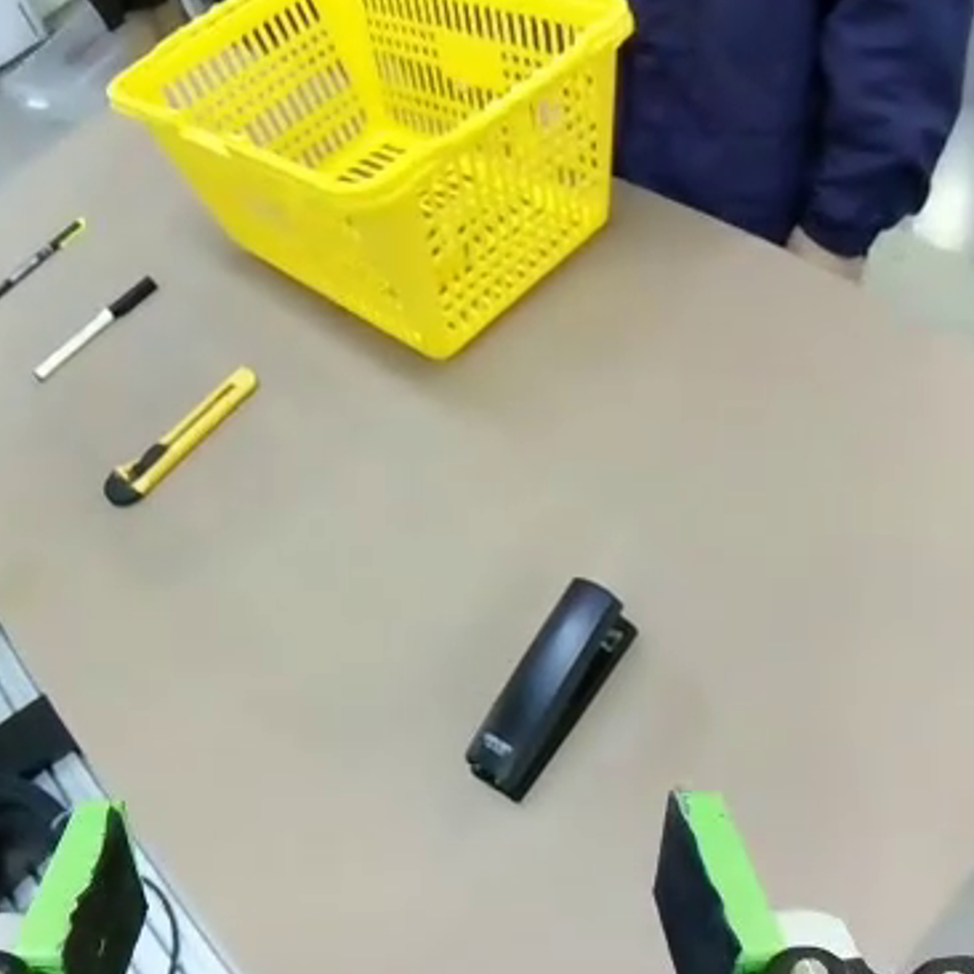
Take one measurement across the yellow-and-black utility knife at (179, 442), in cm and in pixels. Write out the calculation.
Physical size ≈ 14.3 cm
Opposite edges: (111, 498), (257, 379)
Size in pixels = √((257 - 111)² + (498 - 379)²) = 188 px
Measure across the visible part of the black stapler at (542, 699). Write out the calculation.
Physical size ≈ 11.8 cm
Opposite edges: (486, 784), (613, 593)
Size in pixels = √((613 - 486)² + (784 - 593)²) = 229 px
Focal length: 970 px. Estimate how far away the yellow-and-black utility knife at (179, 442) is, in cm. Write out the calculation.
Depth = focal length × physical size / size in pixels = 970 × 14.3 / 188 = 73.8 cm
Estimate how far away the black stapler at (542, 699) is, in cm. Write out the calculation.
Depth = focal length × physical size / size in pixels = 970 × 11.8 / 229 = 50.0 cm
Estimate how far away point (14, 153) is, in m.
3.250
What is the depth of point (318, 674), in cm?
57.8
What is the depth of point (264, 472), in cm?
68.1
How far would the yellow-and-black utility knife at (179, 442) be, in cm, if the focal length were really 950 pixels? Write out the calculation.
Depth = focal length × physical size / size in pixels = 950 × 14.3 / 188 = 72.3 cm
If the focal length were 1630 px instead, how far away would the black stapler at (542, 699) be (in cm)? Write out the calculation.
Depth = focal length × physical size / size in pixels = 1630 × 11.8 / 229 = 84.0 cm
